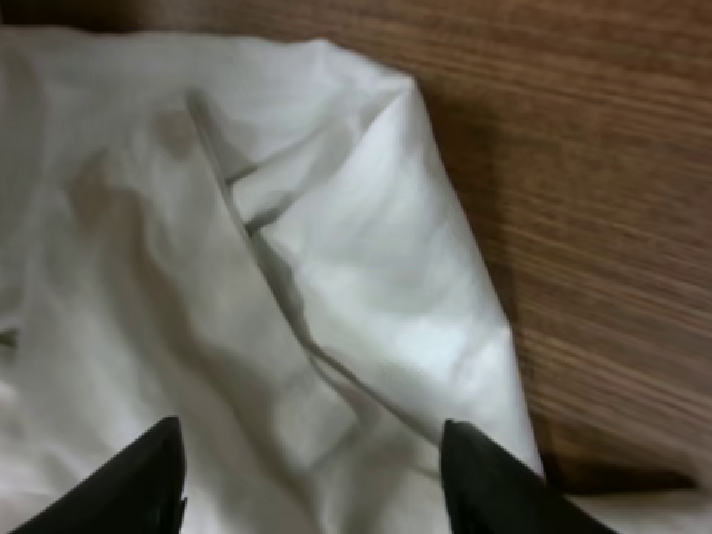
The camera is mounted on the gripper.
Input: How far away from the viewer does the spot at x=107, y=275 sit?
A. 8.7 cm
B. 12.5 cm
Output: B
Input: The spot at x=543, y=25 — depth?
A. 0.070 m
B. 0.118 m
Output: B
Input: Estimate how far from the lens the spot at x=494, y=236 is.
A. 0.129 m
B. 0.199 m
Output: A
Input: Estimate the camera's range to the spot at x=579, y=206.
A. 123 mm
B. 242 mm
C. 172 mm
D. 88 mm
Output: A
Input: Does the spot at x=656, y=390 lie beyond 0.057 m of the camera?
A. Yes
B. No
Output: A
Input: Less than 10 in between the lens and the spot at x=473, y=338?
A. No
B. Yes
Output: B
